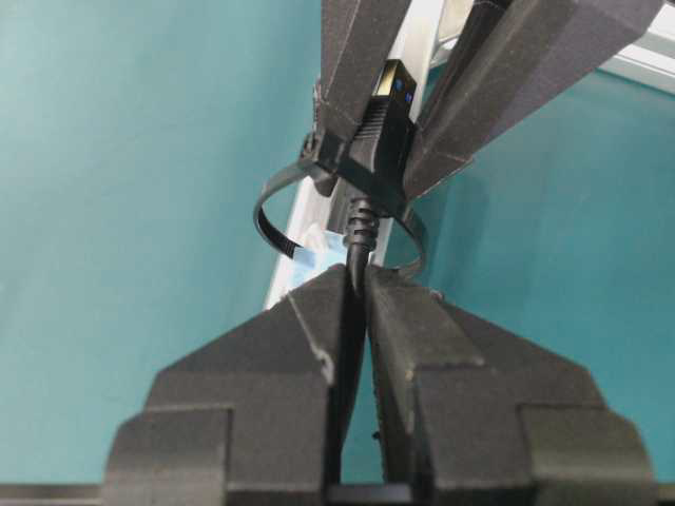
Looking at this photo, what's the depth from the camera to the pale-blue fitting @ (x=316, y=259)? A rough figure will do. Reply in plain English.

Seen from the camera, the pale-blue fitting @ (x=316, y=259) lies at a depth of 0.19 metres.

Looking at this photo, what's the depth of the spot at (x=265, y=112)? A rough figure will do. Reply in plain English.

Seen from the camera, the spot at (x=265, y=112) lies at a depth of 0.24 metres.

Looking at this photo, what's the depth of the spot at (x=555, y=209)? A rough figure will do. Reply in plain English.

Seen from the camera, the spot at (x=555, y=209) lies at a depth of 0.25 metres.

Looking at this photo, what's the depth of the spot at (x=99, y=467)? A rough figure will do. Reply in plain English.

Seen from the camera, the spot at (x=99, y=467) lies at a depth of 0.20 metres.

